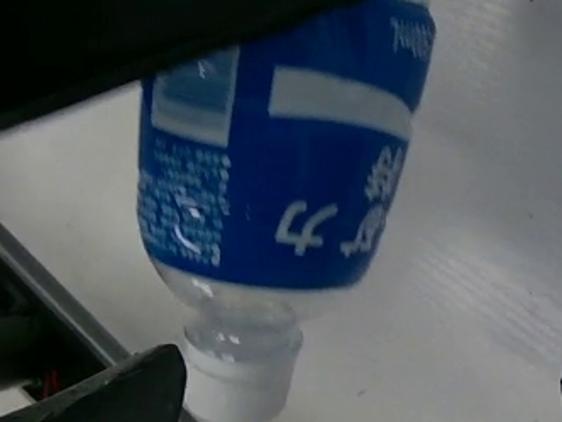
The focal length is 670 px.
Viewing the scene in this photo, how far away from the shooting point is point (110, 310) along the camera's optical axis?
0.52 m

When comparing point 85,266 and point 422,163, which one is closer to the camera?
point 422,163

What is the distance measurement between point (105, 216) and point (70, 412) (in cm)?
41.3

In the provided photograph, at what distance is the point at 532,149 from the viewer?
0.26 metres

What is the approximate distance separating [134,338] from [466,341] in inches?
11.14

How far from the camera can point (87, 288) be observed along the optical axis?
0.54 meters

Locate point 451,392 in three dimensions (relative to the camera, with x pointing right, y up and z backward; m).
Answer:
(0.080, -0.085, -0.300)

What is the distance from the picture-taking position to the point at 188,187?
0.16 m

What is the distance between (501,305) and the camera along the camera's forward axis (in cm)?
27.6

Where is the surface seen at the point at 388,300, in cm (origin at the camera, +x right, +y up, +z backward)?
(5.3, -4.4, -32.3)

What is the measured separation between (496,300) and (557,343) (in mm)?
32

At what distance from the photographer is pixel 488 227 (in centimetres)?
27.9

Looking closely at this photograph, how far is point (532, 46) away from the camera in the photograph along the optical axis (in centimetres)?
25.7

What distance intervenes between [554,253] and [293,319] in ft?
0.44

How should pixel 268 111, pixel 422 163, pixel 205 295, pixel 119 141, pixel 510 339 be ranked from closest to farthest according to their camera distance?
1. pixel 268 111
2. pixel 205 295
3. pixel 510 339
4. pixel 422 163
5. pixel 119 141

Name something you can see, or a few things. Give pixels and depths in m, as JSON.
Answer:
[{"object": "label", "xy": [283, 156], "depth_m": 0.148}]

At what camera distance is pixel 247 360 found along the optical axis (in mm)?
176

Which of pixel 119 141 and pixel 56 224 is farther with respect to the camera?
pixel 56 224
